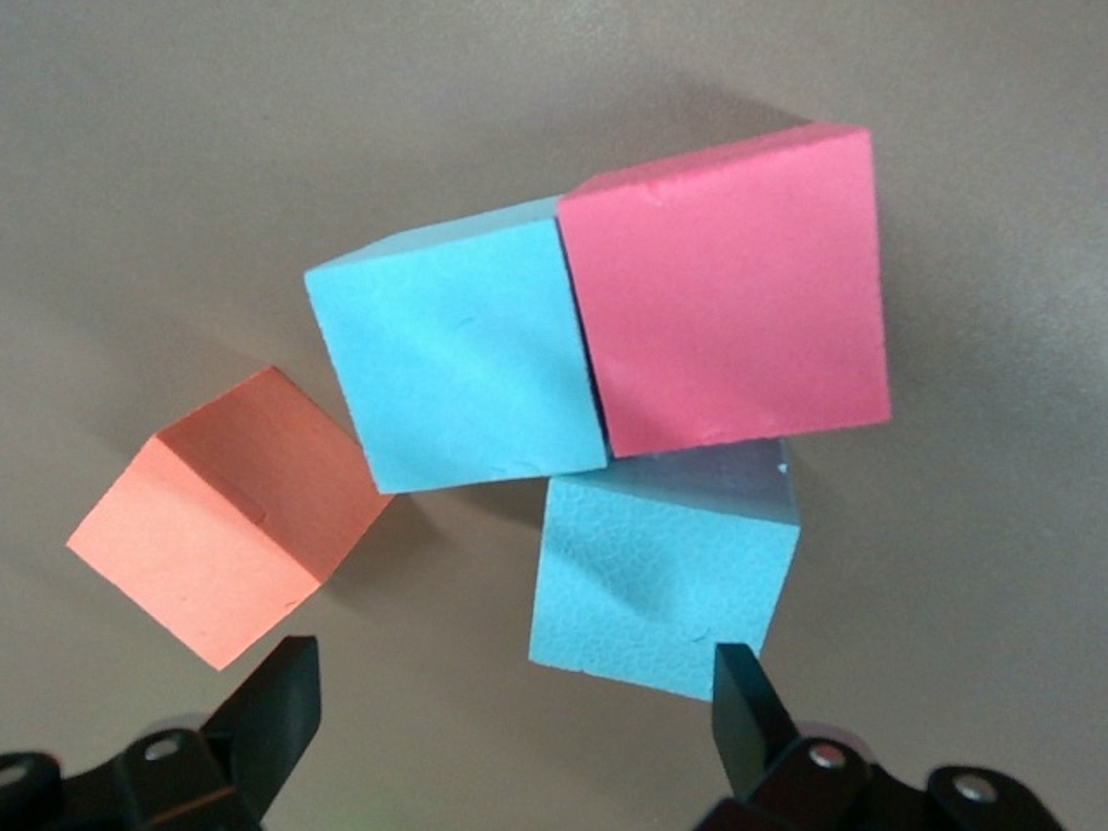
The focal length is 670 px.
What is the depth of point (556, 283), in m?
0.143
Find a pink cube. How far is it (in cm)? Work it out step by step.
Pixel: (724, 264)
Opposite edges: (581, 310), (878, 269)
Apparent size = sqrt((878 - 581)^2 + (310 - 269)^2) = 300 px
Actual size ≈ 5.9 cm
Distance from the camera = focal length * actual size / apparent size = 670 * 5.9 / 300 = 13.2 cm
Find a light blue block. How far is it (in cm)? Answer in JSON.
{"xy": [447, 321], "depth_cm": 15.1}
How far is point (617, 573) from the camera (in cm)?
16.8
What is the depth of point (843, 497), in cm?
21.4
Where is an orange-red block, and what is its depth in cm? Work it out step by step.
Pixel: (244, 502)
Opposite edges: (146, 608), (325, 415)
Apparent size = sqrt((325 - 146)^2 + (608 - 415)^2) = 263 px
Actual size ≈ 8.1 cm
Distance from the camera = focal length * actual size / apparent size = 670 * 8.1 / 263 = 20.6 cm
